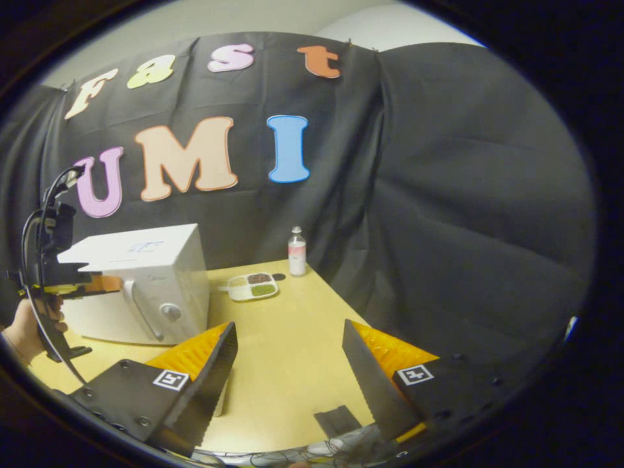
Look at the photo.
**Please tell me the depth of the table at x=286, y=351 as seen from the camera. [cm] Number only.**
38.3

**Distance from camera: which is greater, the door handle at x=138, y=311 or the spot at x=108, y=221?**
spot at x=108, y=221

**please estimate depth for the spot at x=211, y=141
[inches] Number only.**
23.7

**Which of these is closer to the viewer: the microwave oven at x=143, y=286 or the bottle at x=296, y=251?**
microwave oven

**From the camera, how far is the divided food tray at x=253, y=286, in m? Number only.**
0.633

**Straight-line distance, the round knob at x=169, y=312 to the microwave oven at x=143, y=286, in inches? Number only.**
3.0

